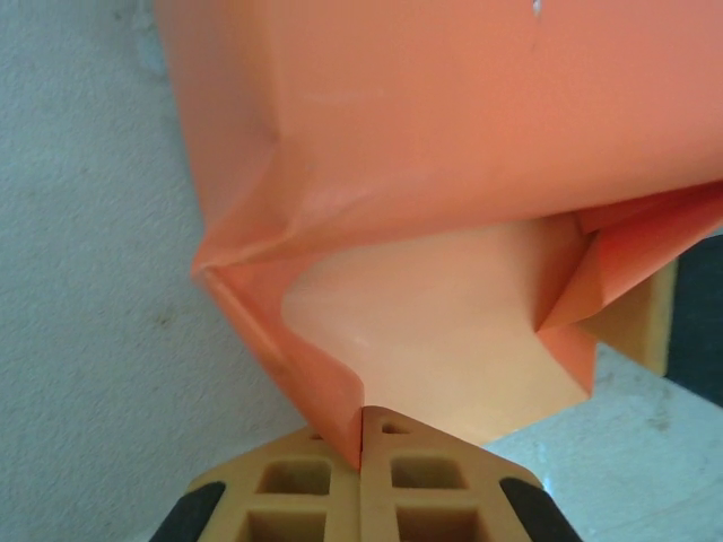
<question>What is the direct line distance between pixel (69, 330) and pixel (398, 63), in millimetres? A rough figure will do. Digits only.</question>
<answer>98</answer>
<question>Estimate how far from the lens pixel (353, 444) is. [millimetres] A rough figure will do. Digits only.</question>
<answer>73</answer>
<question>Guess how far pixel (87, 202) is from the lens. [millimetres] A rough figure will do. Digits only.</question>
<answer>109</answer>
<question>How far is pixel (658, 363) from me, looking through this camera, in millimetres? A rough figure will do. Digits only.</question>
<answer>119</answer>
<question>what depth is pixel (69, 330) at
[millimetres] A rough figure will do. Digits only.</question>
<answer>105</answer>
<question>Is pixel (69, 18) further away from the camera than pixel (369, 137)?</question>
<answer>Yep</answer>
